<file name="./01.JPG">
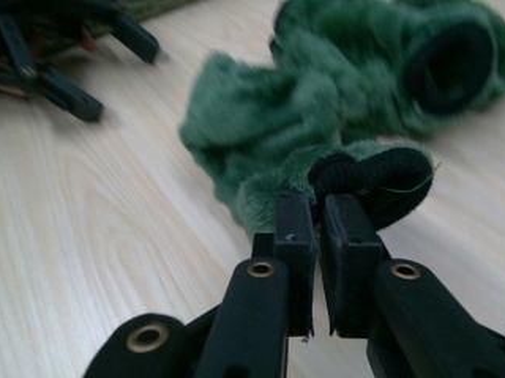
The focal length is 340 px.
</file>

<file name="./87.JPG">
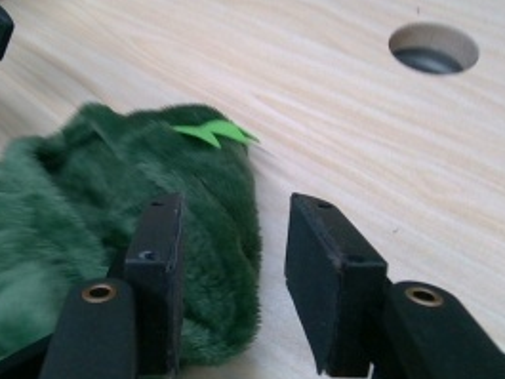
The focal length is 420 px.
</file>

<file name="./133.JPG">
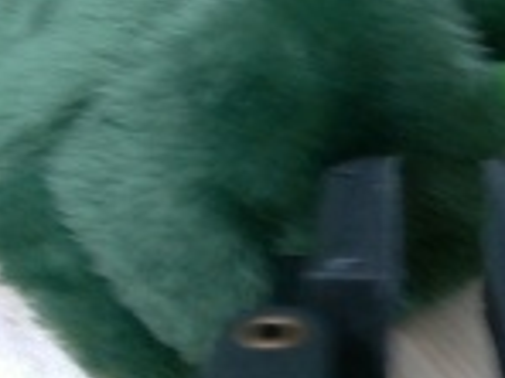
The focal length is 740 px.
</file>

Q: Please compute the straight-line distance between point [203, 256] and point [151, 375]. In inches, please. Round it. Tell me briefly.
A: 1 inch
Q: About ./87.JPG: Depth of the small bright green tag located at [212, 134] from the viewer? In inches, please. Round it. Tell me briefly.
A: Maybe 7 inches.
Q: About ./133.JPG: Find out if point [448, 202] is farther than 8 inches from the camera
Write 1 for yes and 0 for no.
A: 0
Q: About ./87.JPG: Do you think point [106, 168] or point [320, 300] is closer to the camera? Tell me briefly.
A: Should be point [320, 300].
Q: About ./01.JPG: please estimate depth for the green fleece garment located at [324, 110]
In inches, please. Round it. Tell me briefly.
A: Somewhere near 7 inches.
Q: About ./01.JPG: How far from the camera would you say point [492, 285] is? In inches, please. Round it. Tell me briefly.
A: I'd estimate 6 inches.
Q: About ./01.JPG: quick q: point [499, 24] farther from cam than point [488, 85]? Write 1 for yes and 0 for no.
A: 1
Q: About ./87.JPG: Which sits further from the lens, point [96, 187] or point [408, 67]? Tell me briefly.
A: Point [408, 67] is the more distant one.
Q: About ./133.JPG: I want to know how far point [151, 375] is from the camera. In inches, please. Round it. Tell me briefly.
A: It's 4 inches away.
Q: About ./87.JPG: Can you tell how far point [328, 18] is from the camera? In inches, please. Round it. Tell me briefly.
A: I'd say 11 inches.
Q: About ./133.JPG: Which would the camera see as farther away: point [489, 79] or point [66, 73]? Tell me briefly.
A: I think point [66, 73].
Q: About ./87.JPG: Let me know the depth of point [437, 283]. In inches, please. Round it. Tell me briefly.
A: It's 7 inches away.
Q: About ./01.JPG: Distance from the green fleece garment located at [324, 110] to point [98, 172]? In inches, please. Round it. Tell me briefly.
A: Around 6 inches, point to point.
